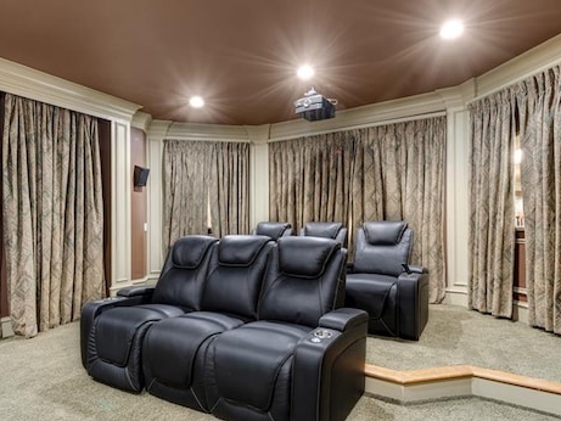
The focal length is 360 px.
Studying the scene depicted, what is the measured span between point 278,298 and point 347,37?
6.90 ft

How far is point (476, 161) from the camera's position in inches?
155

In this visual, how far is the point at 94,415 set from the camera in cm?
206

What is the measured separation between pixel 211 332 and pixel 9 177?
268 centimetres

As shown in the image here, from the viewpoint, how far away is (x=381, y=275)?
3.62 meters

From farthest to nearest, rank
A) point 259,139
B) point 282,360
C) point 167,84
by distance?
point 259,139 → point 167,84 → point 282,360

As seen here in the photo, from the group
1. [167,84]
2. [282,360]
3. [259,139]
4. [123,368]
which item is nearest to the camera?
[282,360]

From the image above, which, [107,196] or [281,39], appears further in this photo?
[107,196]

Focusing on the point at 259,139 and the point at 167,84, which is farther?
the point at 259,139

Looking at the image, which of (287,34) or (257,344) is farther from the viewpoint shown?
(287,34)

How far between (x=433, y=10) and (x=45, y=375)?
377 cm

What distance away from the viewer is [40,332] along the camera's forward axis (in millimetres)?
3470

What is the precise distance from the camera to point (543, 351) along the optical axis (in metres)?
2.71

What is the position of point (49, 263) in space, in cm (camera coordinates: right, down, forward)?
(-234, 54, 359)

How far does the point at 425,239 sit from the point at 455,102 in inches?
65.1

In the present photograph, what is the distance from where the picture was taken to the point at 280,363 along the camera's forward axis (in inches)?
70.9

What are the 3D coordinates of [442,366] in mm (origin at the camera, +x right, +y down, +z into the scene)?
(1099, 1062, 2437)

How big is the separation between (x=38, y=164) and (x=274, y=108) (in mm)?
2844

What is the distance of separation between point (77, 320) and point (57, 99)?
7.82ft

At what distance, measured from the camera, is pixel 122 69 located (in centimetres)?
347

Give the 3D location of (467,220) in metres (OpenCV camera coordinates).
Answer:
(2.13, 0.12, 4.07)

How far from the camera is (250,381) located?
72.2 inches

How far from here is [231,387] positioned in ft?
6.22
